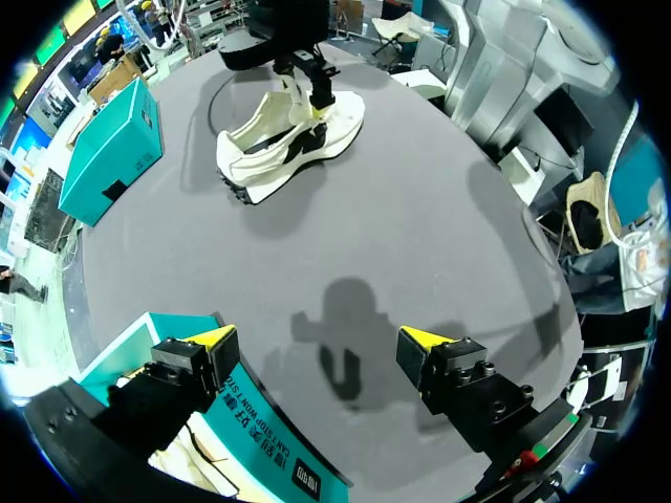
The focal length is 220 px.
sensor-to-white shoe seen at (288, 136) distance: 0.274 metres
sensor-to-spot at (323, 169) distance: 0.353 metres
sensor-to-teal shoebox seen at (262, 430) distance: 0.190 metres
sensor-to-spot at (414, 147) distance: 0.368 metres
